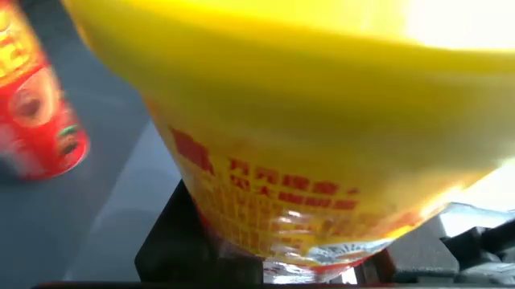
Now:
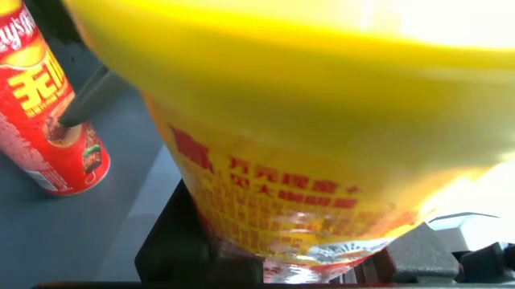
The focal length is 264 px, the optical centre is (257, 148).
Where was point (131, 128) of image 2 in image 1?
[111, 112]
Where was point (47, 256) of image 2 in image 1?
[16, 242]
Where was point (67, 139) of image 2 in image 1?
[42, 115]
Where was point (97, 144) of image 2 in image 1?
[75, 124]
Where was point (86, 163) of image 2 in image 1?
[62, 144]
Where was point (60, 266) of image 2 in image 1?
[31, 253]
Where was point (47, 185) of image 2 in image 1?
[16, 167]
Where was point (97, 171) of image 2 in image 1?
[73, 154]
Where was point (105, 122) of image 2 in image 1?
[82, 105]
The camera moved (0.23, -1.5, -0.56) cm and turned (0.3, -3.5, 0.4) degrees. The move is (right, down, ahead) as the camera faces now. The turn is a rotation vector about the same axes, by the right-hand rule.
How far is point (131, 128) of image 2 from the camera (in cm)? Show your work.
Match in image 1: (111, 112)
Lens distortion: small
With the camera's turn undone = (111, 112) rotated by (-0.3, 3.5, -0.4) degrees = (131, 115)
Disparity in y = 115 − 128 = -13 px
Pixels from centre = 115 − 148 = -33 px
Depth = (focal length × move down − pixels from centre × move ahead) / disparity = (264 × (-1.5) − (-33) × (-0.56)) / (-13) = (-396 − 18.48) / (-13) = -414.48 / (-13) = 31.9 cm
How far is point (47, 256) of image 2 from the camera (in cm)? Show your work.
Match in image 1: (16, 242)
Lens distortion: small
With the camera's turn undone = (16, 242) rotated by (-0.3, 3.5, -0.4) degrees = (44, 240)
Disparity in y = 240 − 256 = -16 px
Pixels from centre = 240 − 148 = 92 px
Depth = (focal length × move down − pixels from centre × move ahead) / disparity = (264 × (-1.5) − 92 × (-0.56)) / (-16) = (-396 − (-51.52)) / (-16) = -344.48 / (-16) = 21.5 cm
